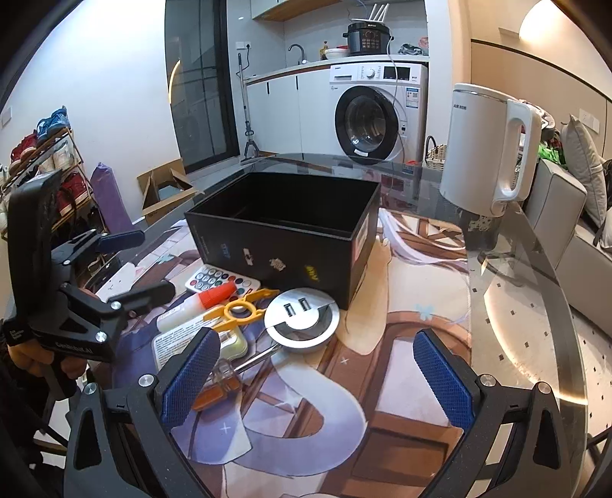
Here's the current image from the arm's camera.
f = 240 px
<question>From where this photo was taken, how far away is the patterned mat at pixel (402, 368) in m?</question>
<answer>0.156 m</answer>
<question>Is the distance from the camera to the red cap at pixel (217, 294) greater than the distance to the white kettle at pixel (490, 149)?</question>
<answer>no</answer>
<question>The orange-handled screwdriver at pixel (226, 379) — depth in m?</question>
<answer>0.134 m</answer>
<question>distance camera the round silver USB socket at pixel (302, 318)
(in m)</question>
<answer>0.177 m</answer>
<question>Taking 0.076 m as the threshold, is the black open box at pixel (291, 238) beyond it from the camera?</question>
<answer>yes</answer>
